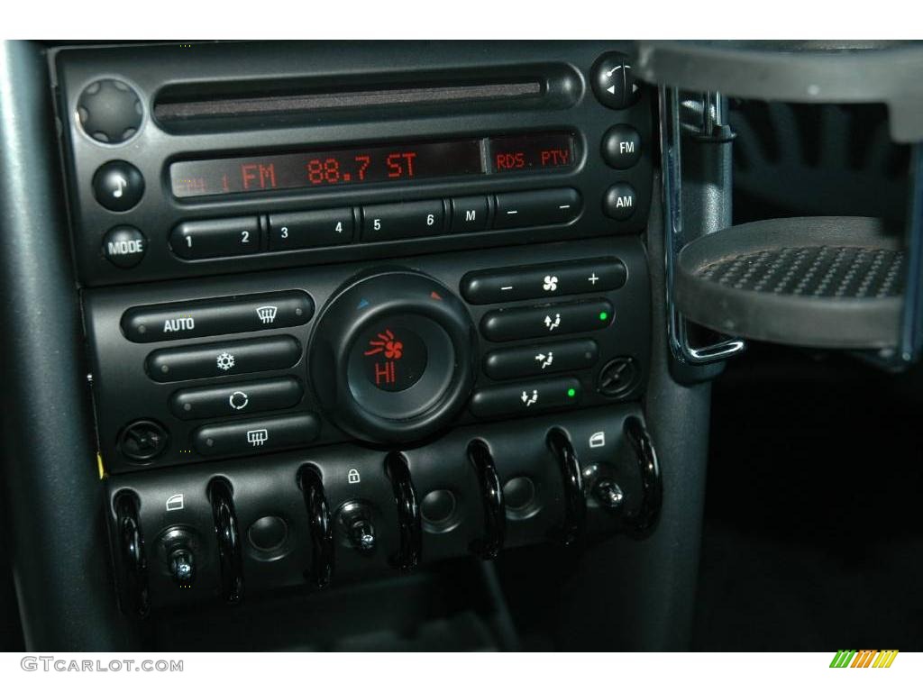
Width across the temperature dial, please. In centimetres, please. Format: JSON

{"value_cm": 5.3}

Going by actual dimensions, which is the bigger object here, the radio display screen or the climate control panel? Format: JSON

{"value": "climate control panel"}

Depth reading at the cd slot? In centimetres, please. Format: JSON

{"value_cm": 55.6}

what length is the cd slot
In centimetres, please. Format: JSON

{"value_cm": 13.2}

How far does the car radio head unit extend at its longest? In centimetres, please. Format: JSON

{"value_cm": 18.1}

